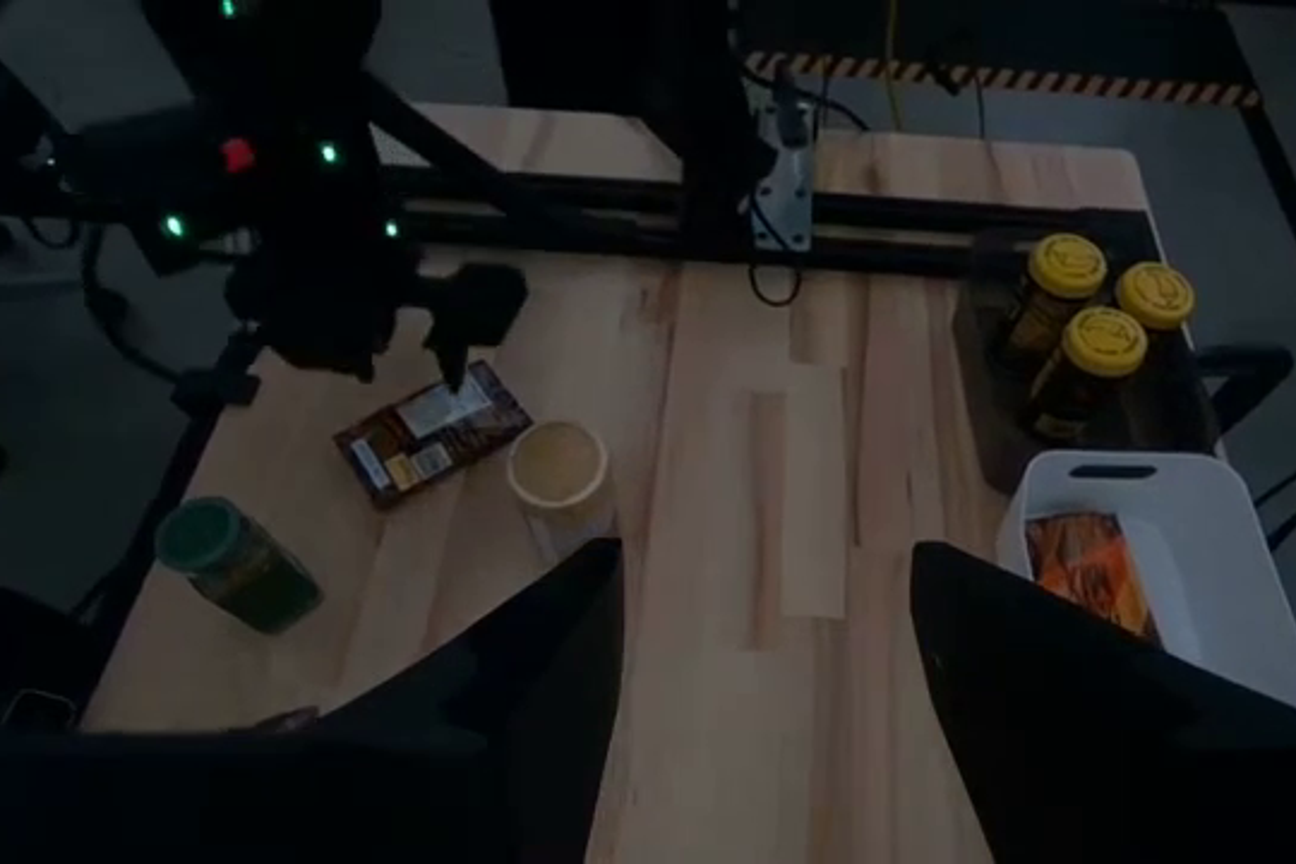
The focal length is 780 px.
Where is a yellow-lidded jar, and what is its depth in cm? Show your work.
Location: (1100, 351)
Edges: (1046, 441), (1123, 313)
Size in pixels = sqrt((1123 - 1046)**2 + (441 - 313)**2) = 149 px
Physical size ~ 10.5 cm
Depth = focal length * physical size / size in pixels = 780 * 10.5 / 149 = 55.0 cm
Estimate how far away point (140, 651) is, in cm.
49.3
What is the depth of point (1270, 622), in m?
0.45
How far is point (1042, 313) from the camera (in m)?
0.56
